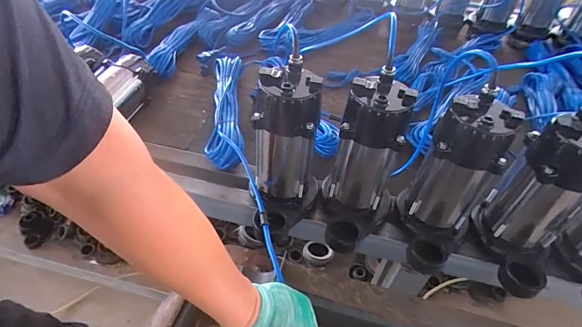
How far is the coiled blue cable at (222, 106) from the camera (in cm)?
76.5
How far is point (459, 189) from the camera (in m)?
0.466
